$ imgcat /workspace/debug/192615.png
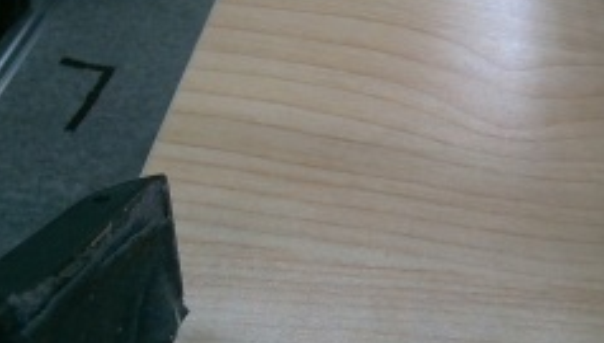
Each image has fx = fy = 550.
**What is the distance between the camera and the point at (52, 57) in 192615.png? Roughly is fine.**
I'd say 43 in.

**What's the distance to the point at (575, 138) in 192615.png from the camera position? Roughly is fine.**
6 in from the camera.

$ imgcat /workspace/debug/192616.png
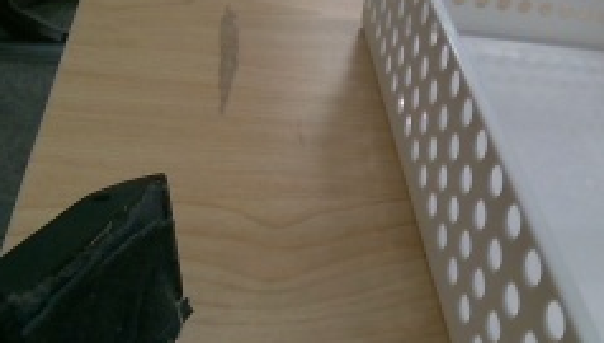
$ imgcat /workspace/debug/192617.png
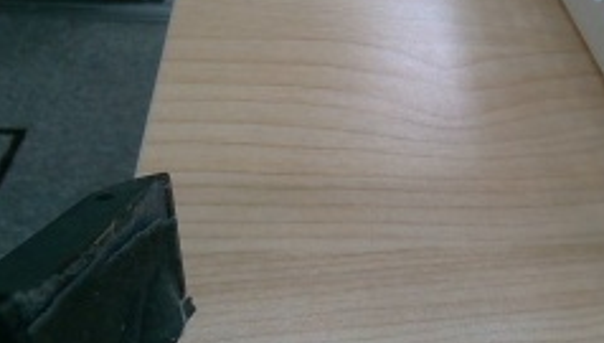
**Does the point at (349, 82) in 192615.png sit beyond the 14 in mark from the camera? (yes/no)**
no

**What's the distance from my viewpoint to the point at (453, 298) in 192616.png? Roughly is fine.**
7 in from the camera.

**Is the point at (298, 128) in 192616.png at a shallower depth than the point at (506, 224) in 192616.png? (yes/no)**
no

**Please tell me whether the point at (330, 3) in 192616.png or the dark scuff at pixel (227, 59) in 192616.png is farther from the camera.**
The point at (330, 3) in 192616.png is farther.

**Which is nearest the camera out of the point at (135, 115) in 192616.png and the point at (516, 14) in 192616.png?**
The nearer one is the point at (135, 115) in 192616.png.

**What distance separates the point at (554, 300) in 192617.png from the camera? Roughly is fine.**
Roughly 5 in from the viewpoint.

